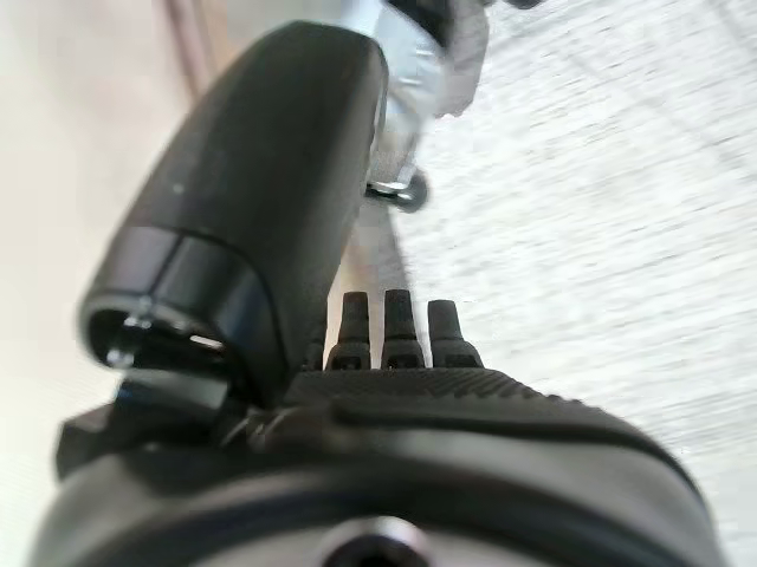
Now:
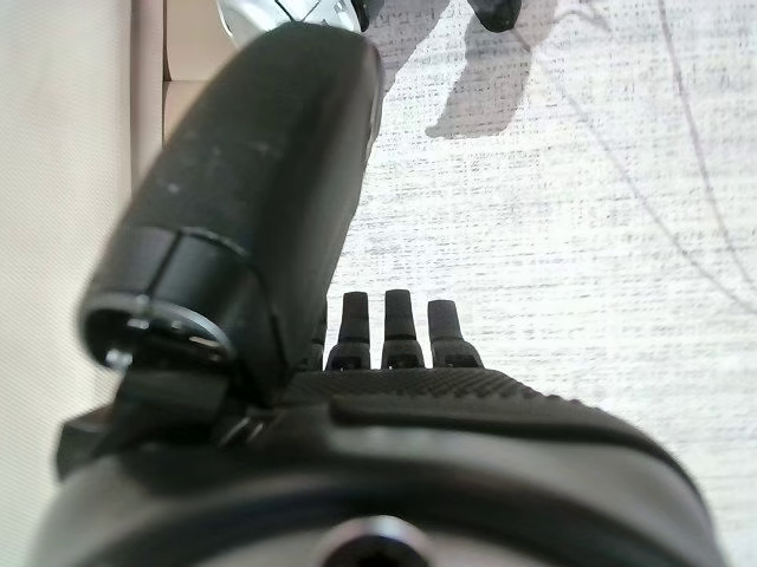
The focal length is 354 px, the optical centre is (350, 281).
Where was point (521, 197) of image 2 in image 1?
[611, 171]
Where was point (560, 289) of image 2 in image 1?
[687, 257]
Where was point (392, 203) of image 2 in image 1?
[468, 218]
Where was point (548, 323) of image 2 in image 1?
[684, 296]
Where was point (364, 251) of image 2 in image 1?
[453, 275]
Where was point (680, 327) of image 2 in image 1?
out of view
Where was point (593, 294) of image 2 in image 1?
[726, 252]
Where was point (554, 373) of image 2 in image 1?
[707, 350]
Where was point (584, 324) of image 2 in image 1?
[727, 286]
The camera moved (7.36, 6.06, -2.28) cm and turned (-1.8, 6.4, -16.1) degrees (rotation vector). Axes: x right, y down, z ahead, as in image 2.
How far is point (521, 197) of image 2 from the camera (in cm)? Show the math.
Match in image 1: (611, 171)
Lens distortion: small
Corrected for the turn = (611, 171) rotated by (1.8, -6.4, 16.1) degrees = (576, 234)
Shift in x = 576 - 521 = 55 px
Pixels from centre = 576 - 350 = 226 px
Depth = (focal length × move right - pixels from centre × move ahead) / shift = (354 × 7.36 - 226 × (-2.28)) / 55 = (2605.44 - (-515.28)) / 55 = 3120.72 / 55 = 56.7 cm
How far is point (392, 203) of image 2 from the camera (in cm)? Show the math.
Match in image 1: (468, 218)
Lens distortion: small
Corrected for the turn = (468, 218) rotated by (1.8, -6.4, 16.1) degrees = (440, 238)
Shift in x = 440 - 392 = 48 px
Pixels from centre = 440 - 350 = 90 px
Depth = (focal length × move right - pixels from centre × move ahead) / shift = (354 × 7.36 - 90 × (-2.28)) / 48 = (2605.44 - (-205.2)) / 48 = 2810.64 / 48 = 58.6 cm
